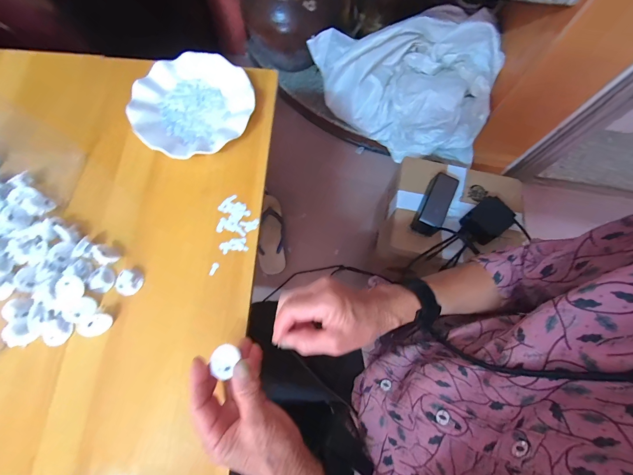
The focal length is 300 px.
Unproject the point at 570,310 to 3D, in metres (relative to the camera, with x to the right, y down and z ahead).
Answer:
(0.193, 0.056, 0.226)

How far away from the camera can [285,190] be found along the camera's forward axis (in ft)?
3.166

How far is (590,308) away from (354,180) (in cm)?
85.1

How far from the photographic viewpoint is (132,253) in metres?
0.412

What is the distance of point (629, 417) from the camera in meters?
0.166

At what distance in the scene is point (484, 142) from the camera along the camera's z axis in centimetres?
109.7

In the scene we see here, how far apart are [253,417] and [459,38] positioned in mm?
935

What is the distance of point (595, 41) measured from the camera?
68.9cm

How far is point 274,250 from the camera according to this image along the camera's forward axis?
90.3 centimetres

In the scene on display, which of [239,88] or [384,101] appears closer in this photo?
[239,88]

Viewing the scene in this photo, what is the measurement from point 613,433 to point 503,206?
21.48 inches

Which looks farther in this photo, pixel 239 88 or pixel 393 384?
pixel 239 88

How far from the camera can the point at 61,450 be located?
1.144ft

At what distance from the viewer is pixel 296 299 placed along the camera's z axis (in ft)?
1.014

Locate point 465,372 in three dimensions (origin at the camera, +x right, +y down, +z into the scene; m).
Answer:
(0.149, 0.135, 0.298)

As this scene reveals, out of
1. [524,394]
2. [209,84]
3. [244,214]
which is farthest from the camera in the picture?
[209,84]

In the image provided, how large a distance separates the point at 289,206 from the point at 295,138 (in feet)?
0.752

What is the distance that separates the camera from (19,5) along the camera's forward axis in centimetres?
49.0

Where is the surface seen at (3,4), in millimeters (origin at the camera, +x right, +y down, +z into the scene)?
(-513, -382, 487)

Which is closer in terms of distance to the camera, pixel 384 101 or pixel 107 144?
pixel 107 144

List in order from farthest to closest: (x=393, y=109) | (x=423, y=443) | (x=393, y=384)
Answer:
(x=393, y=109) > (x=393, y=384) > (x=423, y=443)

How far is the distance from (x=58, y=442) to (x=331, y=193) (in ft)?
2.776

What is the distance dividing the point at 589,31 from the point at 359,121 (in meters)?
0.540
